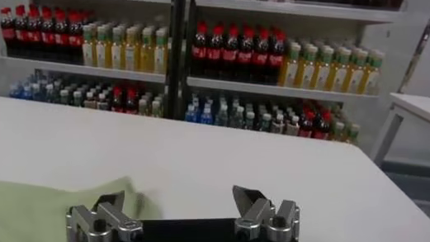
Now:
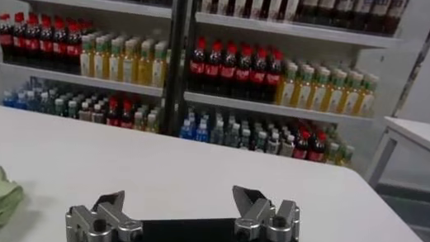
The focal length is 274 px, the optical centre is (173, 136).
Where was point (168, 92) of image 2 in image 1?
[171, 79]
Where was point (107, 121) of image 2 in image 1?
[112, 109]
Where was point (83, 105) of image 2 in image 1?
[88, 95]
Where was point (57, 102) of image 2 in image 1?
[62, 93]
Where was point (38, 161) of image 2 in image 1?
[48, 148]
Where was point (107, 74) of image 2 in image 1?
[110, 63]
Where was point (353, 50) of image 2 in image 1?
[358, 27]
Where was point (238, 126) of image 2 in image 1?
[242, 109]
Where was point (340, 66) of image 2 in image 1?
[345, 44]
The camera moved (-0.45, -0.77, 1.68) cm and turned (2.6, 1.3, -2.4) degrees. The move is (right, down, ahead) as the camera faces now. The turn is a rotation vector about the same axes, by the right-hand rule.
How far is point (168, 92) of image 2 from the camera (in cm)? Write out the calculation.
Match in image 1: (171, 79)
Lens distortion: small
With the camera's turn undone = (171, 79) rotated by (-2.6, -1.3, 2.4) degrees = (167, 92)
Shift in x = 167 - 168 = -1 px, too small to triangulate
Depth ≈ 122.9 cm
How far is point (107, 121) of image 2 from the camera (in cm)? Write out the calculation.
Match in image 1: (112, 109)
Lens distortion: small
With the camera's turn undone = (112, 109) rotated by (-2.6, -1.3, 2.4) degrees = (107, 119)
Shift in y = 119 - 121 = -2 px, too small to triangulate
Depth ≈ 140.7 cm
